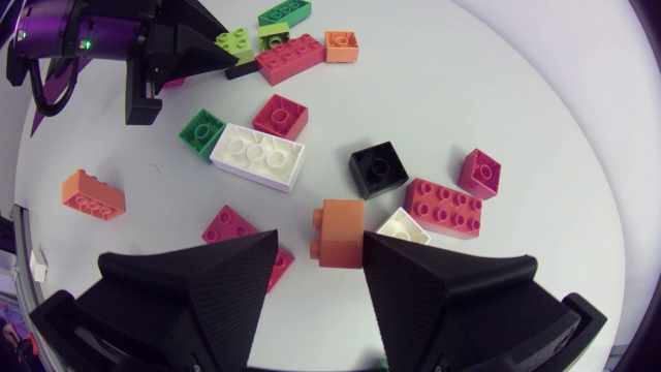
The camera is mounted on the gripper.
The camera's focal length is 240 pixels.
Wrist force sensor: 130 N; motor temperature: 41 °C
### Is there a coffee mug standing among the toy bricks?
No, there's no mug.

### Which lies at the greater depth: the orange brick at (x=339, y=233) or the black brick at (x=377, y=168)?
The black brick, by depth.

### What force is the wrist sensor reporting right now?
The wrist force sensor is reporting 130 N.

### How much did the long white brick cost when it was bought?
I can't tell what the white brick cost from a photo.

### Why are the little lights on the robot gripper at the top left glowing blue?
The little lights on that gripper are actually glowing green, not blue.

